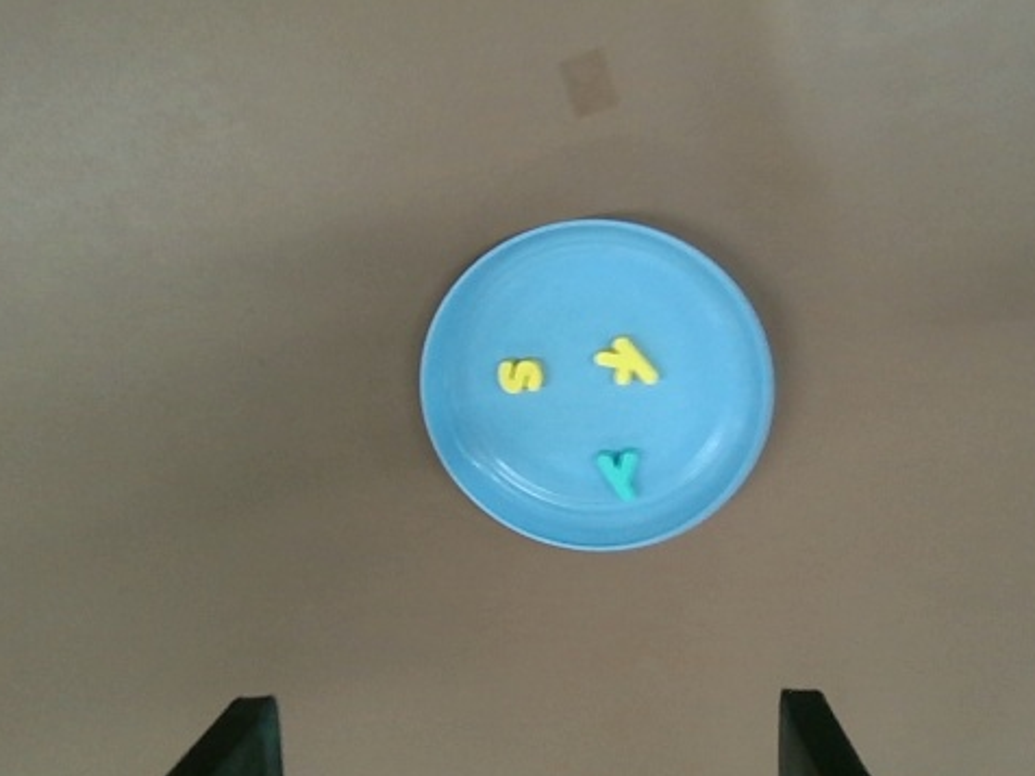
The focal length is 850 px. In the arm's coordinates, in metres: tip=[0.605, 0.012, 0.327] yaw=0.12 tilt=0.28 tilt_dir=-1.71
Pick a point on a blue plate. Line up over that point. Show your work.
Blue plate: pixel (596, 368)
Going straight down, the gripper lands at: (610, 295)
Error right in the image ≈ -0.007 m
Error up in the image ≈ -0.043 m
Image right, in the arm's axes = (cos(yaw), sin(yaw)) = (cos(0.12), sin(0.12)) = (0.993, 0.120)
Image up, in the arm's axes = (-sin(yaw), cos(yaw)) = (-0.120, 0.993)
Move = error right · image right + error up · image up = -0.007 · (0.993, 0.120) + (-0.043) · (-0.120, 0.993) = (-0.002, -0.044) m
Target = tip + move = (0.605, 0.012) + (-0.002, -0.044) = (0.603, -0.032) m
Distance to move = √((-0.002)² + (-0.044)²) = 0.044 m
Lined up before the move (within 0.02 m)? 0.044 ≥ 0.02, so no
